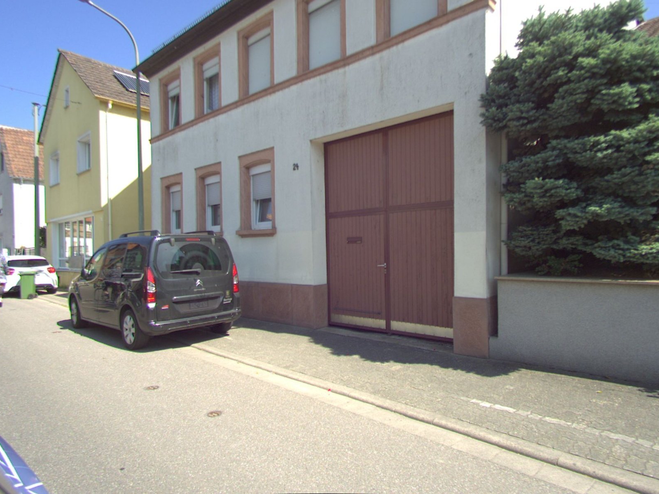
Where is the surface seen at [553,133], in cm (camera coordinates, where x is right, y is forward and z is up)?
(264, 485, 130)

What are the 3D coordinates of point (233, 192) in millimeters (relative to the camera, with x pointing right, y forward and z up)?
(-2137, 9160, 1181)

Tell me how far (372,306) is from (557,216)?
10.2 ft

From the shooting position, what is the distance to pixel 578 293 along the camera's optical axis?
469 centimetres

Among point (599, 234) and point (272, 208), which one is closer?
point (599, 234)

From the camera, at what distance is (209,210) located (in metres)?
10.4

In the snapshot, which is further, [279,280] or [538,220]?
[279,280]

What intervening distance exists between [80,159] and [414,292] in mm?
15056

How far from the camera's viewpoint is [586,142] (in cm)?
433

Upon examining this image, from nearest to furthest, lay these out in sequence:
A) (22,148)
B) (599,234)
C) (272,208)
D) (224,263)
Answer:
1. (599,234)
2. (224,263)
3. (272,208)
4. (22,148)

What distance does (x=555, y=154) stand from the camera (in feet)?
14.8

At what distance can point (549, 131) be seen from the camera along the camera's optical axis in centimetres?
501

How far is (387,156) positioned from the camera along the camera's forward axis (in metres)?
6.83

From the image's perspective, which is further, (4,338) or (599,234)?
(4,338)

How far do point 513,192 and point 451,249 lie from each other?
1.15 metres

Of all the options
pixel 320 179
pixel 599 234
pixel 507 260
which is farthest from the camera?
pixel 320 179

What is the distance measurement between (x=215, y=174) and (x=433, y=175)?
5704 mm

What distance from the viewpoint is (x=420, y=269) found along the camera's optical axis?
6434mm

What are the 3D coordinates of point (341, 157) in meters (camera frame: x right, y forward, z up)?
(0.22, 7.51, 1.59)

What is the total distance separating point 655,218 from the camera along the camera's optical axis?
4.27 m

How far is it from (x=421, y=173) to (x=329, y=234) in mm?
2133

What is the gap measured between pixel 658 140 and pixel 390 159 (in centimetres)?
358

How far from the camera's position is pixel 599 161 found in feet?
14.5
